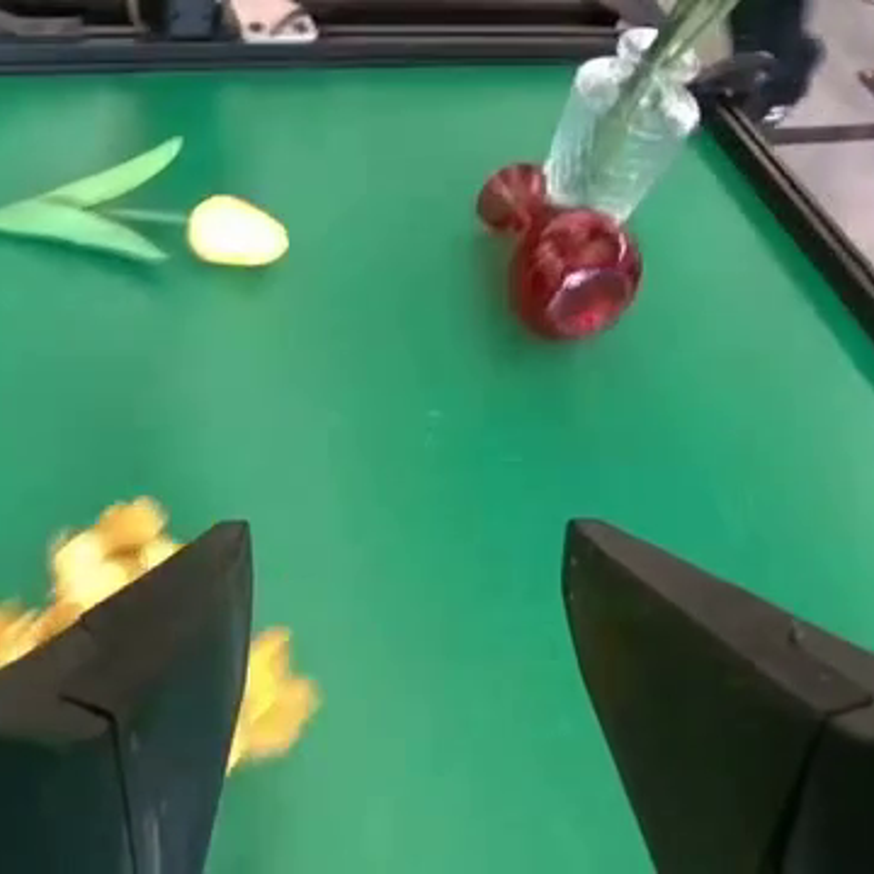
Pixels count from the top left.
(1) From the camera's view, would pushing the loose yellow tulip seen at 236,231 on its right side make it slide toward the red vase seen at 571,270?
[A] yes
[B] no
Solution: B
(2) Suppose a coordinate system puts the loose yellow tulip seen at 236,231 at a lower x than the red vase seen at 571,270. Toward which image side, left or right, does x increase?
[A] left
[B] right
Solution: B
